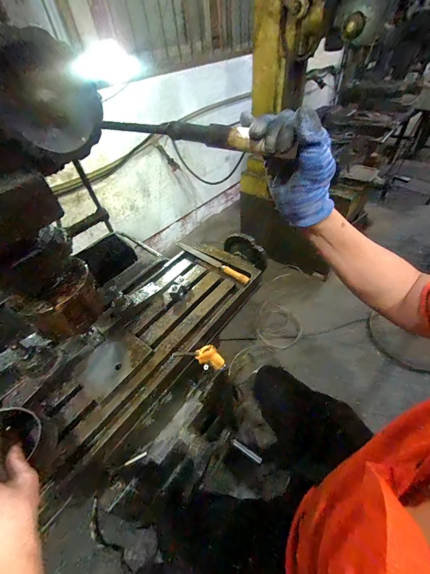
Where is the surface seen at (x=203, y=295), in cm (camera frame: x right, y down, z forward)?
(-2.9, 2.0, 61.4)

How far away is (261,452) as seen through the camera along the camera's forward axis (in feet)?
1.920

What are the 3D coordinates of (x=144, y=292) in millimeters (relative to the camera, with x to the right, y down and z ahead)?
(-164, 12, 583)

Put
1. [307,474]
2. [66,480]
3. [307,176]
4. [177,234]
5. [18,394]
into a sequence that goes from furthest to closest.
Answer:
[177,234], [307,474], [18,394], [66,480], [307,176]

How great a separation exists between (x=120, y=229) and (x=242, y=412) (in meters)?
1.574

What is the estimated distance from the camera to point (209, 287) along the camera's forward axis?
62.3 cm

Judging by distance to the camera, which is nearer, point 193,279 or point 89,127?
point 89,127

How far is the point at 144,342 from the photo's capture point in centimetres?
52.5

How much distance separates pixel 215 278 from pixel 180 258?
16.4 cm

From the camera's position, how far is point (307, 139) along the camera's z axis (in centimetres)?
23.5

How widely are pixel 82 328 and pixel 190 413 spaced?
12.27 inches

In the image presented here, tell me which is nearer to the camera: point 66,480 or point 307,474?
point 66,480

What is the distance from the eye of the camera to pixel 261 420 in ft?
2.062

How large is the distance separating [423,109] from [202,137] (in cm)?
22.6

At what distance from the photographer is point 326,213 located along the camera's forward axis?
11.81 inches

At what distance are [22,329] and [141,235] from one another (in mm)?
1411

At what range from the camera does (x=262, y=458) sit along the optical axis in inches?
22.72

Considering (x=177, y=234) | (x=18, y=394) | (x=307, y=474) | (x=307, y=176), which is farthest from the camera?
(x=177, y=234)

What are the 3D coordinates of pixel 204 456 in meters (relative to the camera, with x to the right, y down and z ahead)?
(-0.024, 0.371, 0.550)

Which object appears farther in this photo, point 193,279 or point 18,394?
point 193,279

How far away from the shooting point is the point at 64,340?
480 mm

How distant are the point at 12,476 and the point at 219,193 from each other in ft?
7.694

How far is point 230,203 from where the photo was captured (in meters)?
2.551
